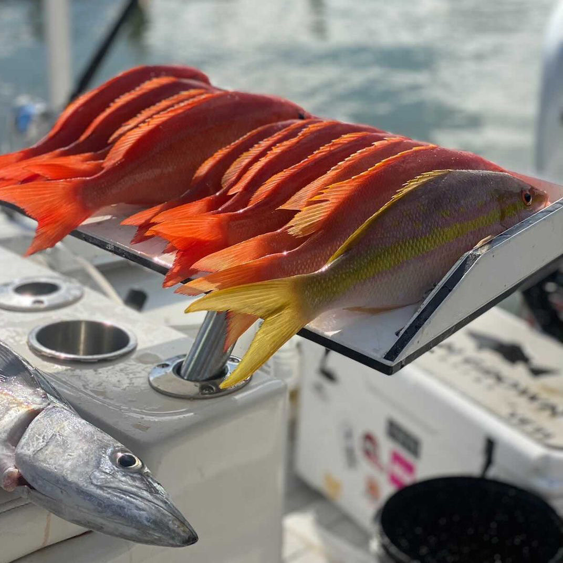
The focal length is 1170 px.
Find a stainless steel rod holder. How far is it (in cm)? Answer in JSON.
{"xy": [199, 365], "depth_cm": 111.2}
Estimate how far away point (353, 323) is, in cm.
89.9
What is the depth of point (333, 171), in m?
0.975
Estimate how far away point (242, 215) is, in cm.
96.4
